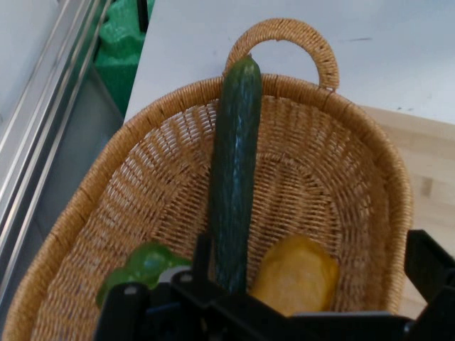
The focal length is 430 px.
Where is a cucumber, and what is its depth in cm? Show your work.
Pixel: (239, 110)
Edges: (210, 172), (253, 175)
Size in the image = √((253 - 210)² + (175 - 172)²) = 43 px
Actual size ≈ 3.7 cm
Depth = focal length × actual size / size in the image = 430 × 3.7 / 43 = 37.0 cm
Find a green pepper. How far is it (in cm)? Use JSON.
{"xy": [152, 258], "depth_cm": 30.8}
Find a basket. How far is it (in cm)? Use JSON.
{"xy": [332, 181], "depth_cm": 40.5}
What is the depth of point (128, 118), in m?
0.544
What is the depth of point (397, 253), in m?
0.295
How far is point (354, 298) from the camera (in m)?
0.342
